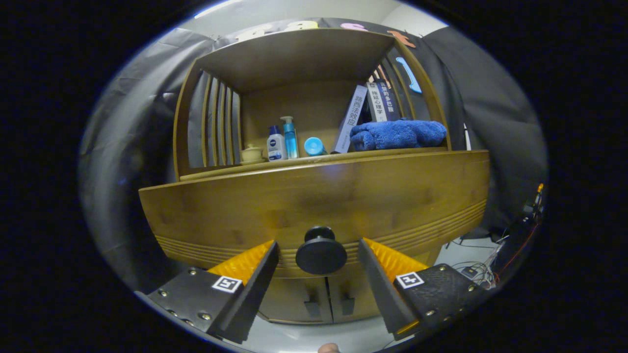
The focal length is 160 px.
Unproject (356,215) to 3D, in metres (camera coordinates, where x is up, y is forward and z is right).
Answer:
(-0.035, 0.143, 0.036)

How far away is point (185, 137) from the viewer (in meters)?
0.243

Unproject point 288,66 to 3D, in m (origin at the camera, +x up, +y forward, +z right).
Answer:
(0.447, 0.395, -0.099)

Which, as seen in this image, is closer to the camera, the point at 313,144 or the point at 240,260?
the point at 240,260

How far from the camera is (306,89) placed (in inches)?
21.45

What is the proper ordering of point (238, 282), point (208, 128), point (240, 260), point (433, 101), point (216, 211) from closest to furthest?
1. point (238, 282)
2. point (240, 260)
3. point (216, 211)
4. point (433, 101)
5. point (208, 128)

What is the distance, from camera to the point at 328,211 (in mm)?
141

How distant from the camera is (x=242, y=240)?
144 millimetres

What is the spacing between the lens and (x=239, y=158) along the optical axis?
531 millimetres

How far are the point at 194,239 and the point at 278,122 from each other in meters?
0.543

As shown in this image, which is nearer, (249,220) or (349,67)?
(249,220)

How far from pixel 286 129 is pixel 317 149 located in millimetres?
291

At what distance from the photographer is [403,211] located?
14.5cm

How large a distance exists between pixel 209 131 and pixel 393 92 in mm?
545

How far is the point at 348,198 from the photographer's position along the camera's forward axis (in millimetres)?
140

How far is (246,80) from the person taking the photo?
0.427 meters

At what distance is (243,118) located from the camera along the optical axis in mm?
554

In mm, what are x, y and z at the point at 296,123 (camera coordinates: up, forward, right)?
(258, 565, -80)

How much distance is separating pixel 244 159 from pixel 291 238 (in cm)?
42.9

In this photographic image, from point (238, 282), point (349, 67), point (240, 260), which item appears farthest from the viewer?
point (349, 67)

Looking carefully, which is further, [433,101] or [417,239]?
[433,101]

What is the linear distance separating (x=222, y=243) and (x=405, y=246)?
8.07 inches

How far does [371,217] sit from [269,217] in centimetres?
9.6
